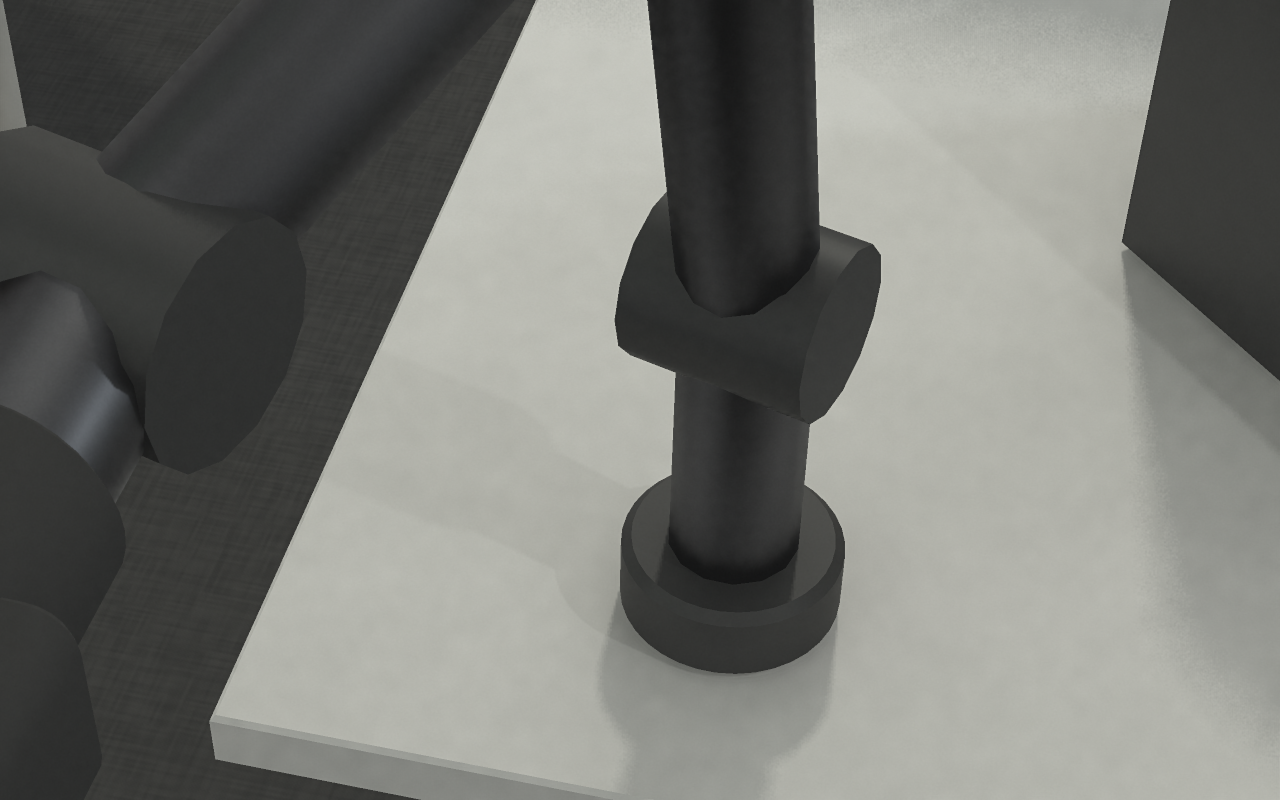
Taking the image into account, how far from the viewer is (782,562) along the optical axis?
3.069ft

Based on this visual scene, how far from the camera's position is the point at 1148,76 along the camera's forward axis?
1236 mm

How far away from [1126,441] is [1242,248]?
10.0 centimetres

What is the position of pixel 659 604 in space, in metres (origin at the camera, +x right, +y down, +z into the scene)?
(0.007, 0.078, 0.930)

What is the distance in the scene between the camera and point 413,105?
61.8cm

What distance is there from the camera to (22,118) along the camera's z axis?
213.8 cm

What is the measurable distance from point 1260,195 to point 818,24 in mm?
304

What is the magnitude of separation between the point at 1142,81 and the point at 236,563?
0.969 meters

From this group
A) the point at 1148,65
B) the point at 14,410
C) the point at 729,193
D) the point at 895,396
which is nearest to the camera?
the point at 14,410

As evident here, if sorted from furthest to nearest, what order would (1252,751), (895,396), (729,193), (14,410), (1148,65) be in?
(1148,65) > (895,396) > (1252,751) > (729,193) > (14,410)

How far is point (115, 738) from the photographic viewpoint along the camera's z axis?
1824 millimetres

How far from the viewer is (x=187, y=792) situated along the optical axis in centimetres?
179.0

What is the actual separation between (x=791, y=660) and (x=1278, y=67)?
31.6 cm

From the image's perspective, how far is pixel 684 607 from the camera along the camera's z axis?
0.925 metres

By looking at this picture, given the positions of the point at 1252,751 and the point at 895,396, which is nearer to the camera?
the point at 1252,751

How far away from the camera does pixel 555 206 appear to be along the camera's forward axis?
1.152 m

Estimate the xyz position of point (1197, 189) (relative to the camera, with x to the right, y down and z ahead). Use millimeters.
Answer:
(245, -92, 1073)

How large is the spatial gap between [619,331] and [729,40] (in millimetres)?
162

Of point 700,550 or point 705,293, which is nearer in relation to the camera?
point 705,293

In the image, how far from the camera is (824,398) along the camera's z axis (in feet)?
2.837

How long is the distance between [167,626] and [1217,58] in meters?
1.115

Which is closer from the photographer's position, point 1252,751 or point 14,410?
point 14,410

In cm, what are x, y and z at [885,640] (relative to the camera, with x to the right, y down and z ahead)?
(9.6, 9.5, 96.0)
